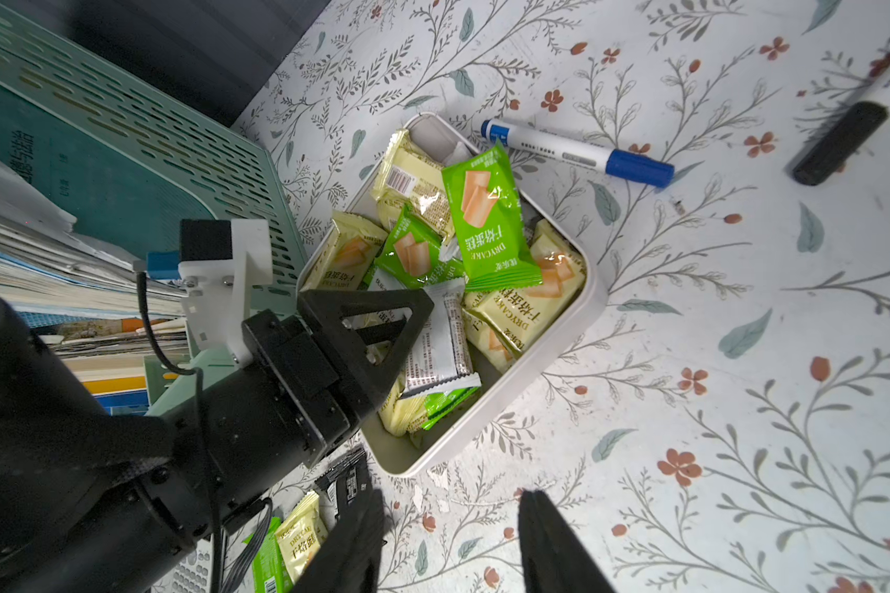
Input: would 42 cm of forward travel leave the gripper short of the blue marker at (x=575, y=150)
[A] Yes [B] No
Output: [B]
Input: To get the tool pointing straight at the blue marker at (x=575, y=150), which way do I go and by how much?
[A] 8.1 cm to the right and 7.0 cm up [B] 8.1 cm to the left and 7.0 cm down [C] 8.1 cm to the left and 7.0 cm up [D] 8.1 cm to the right and 7.0 cm down
Output: [A]
Input: Where is the black-capped marker at (x=864, y=108) left-right relative to the gripper fingers, and how far?
[A] 20.1 cm to the right [B] 20.1 cm to the left
Output: [A]
Input: Along the approach direction, how far must the gripper still advance to reach the storage box at (x=519, y=377)?
[A] 11.4 cm [B] 23.7 cm [C] 16.4 cm
Output: [A]
Input: is it lined up with the storage box at (x=519, y=377) within 4.5 cm or not
[A] No [B] Yes
Output: [A]
Input: Measure how far the black-capped marker at (x=864, y=108) sits above or below the gripper's centerline in the wrist view.
[A] 9.2 cm up [B] 9.2 cm down
Output: [A]
Input: How far does the arm still need to advance before the fingertips are even with the black-capped marker at (x=864, y=108)?
[A] 24.0 cm [B] 13.5 cm
Output: [B]
